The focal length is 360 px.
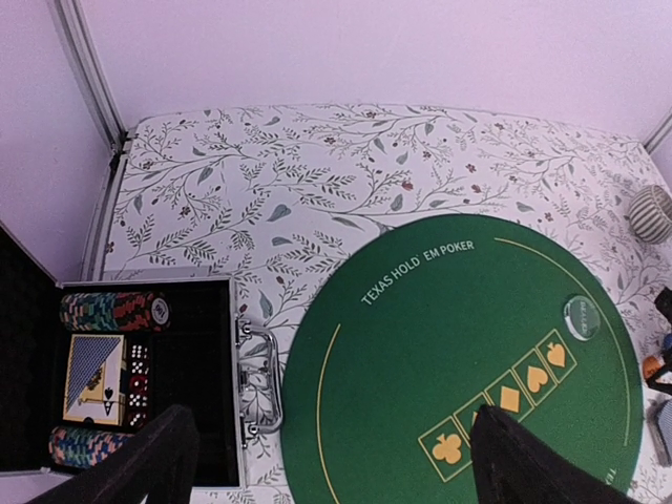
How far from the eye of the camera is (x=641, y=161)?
606 mm

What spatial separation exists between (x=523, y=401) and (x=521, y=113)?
51.8 centimetres

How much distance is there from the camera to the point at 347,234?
0.419 metres

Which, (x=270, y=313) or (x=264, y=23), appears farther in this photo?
(x=264, y=23)

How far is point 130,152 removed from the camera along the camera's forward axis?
0.452 m

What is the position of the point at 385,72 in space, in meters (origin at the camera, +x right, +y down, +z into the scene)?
(0.081, -0.265, 0.495)

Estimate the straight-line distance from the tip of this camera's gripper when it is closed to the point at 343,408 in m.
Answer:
0.249

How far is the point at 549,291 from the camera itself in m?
0.407

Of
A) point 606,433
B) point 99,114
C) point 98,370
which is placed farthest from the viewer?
point 99,114

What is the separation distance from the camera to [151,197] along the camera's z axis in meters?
0.418

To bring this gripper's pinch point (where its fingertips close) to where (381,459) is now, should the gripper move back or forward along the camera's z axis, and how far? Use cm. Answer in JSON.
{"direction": "forward", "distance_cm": 20.5}

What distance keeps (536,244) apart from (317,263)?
0.302 meters

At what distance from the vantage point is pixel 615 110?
578 mm

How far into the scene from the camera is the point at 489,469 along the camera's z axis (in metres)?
0.079

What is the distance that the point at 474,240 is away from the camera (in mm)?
432

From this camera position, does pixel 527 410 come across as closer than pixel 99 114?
Yes

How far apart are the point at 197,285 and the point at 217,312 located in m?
0.034

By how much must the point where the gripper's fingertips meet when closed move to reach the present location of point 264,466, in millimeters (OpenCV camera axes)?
(-64, 152, 193)

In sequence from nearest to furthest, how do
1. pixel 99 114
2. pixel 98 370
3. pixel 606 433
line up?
pixel 98 370 < pixel 606 433 < pixel 99 114

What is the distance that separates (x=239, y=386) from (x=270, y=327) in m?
0.076

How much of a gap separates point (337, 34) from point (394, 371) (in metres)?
0.426

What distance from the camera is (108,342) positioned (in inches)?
11.80

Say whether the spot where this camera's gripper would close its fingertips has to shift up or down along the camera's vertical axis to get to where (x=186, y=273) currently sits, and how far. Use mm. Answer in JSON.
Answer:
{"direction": "up", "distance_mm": 23}

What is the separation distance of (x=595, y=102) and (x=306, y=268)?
0.676 meters

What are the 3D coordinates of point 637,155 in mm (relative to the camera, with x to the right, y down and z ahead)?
(722, -218, 615)

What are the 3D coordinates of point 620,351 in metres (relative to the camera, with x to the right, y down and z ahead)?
(0.398, 0.143, 0.371)
